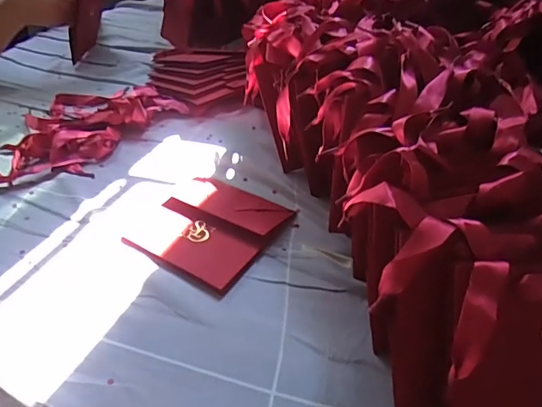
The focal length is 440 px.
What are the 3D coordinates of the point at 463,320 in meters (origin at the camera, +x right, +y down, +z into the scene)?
(0.121, 0.073, 0.275)

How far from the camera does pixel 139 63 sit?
2.809 feet

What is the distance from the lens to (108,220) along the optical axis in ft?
1.619

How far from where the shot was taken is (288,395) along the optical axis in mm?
338

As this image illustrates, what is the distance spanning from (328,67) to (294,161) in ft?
0.448

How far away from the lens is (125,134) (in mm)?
641

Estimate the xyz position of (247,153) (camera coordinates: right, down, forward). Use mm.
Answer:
(-33, -70, 612)

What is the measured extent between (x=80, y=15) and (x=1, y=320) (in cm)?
65.2

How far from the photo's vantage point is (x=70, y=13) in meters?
0.806

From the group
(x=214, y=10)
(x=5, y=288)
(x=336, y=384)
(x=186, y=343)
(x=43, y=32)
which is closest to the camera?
(x=336, y=384)

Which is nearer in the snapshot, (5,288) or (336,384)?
(336,384)

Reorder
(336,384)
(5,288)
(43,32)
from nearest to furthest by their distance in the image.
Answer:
(336,384) → (5,288) → (43,32)

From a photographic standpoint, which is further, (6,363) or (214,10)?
(214,10)

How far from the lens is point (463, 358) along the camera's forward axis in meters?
0.281

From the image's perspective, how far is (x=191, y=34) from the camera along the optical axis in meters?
0.897

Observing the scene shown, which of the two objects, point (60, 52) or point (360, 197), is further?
point (60, 52)

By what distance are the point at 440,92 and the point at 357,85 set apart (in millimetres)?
76

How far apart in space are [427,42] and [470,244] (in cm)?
24.3

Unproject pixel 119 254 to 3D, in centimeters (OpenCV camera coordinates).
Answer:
(-15.8, 5.3, 45.8)

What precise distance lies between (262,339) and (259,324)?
16 mm

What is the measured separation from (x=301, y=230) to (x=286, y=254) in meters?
0.039

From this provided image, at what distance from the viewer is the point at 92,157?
594mm

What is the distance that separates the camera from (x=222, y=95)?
2.332 ft
